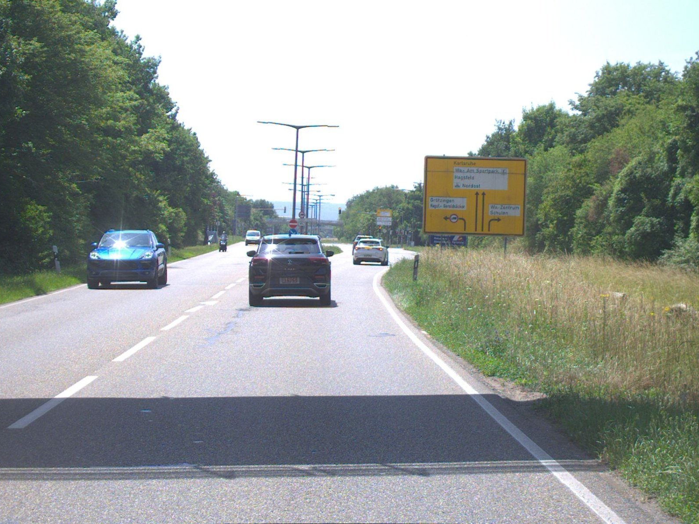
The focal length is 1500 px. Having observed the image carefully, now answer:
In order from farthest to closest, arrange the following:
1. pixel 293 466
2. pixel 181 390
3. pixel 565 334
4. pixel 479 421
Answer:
1. pixel 565 334
2. pixel 181 390
3. pixel 479 421
4. pixel 293 466

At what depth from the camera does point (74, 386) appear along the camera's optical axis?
575 inches

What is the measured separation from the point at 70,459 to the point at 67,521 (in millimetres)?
2059

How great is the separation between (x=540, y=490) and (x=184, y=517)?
2.26 m

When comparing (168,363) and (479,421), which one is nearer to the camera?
(479,421)

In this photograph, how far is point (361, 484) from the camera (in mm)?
9160

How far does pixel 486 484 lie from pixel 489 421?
3193mm

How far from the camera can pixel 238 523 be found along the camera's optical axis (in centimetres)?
791

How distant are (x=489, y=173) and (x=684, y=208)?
875 inches

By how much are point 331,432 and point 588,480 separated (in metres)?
2.71

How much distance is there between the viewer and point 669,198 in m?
77.2

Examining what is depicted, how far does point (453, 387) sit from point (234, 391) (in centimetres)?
219

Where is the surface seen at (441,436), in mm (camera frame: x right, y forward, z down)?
(690, 11182, 1296)

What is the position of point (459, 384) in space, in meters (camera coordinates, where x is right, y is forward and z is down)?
(1.12, 15.33, 1.24)

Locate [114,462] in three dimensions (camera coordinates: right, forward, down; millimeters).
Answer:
(-1540, 9784, 1305)

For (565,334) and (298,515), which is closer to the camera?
(298,515)

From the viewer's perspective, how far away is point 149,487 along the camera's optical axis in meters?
8.92

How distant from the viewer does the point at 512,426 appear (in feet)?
38.9

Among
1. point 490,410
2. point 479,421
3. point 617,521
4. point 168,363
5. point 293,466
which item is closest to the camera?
point 617,521

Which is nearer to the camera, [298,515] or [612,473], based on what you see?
[298,515]

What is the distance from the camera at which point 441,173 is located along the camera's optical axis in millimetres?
59858

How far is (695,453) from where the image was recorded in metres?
9.27

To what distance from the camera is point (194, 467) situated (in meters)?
9.76
